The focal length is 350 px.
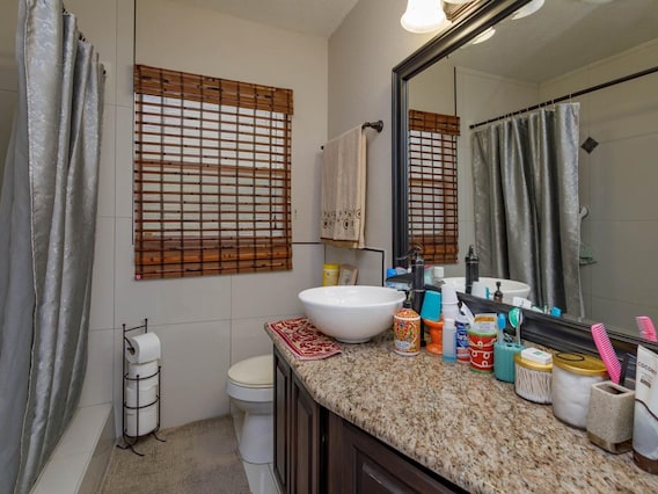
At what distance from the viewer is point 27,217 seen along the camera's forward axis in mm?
1141

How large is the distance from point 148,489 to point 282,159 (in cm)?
191

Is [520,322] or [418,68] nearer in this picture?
[520,322]

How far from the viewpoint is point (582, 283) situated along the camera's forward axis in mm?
906

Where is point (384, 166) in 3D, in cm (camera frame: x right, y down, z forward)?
(28, -40, 176)

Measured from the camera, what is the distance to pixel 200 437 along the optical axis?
2062 mm

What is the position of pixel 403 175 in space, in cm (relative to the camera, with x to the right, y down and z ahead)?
(34, -33, 160)

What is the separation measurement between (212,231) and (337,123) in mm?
1052

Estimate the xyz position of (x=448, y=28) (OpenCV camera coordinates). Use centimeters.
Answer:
(45, -81, 129)

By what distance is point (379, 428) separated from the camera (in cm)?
72

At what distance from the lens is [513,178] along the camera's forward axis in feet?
3.67

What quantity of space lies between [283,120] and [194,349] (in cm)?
156

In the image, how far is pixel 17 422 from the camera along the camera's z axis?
111cm

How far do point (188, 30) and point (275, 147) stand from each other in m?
0.82

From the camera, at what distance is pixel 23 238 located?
113 cm

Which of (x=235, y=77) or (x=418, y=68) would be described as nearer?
(x=418, y=68)

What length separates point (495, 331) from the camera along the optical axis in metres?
0.99

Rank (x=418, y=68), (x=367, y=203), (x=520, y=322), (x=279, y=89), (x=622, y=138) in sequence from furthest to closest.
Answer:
(x=279, y=89) > (x=367, y=203) > (x=418, y=68) > (x=520, y=322) > (x=622, y=138)

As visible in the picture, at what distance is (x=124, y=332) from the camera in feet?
6.71

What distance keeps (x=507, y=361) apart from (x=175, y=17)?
8.00 feet

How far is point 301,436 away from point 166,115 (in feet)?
6.09

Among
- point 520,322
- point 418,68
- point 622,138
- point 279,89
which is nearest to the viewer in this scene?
point 622,138

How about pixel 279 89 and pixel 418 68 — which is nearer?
pixel 418 68
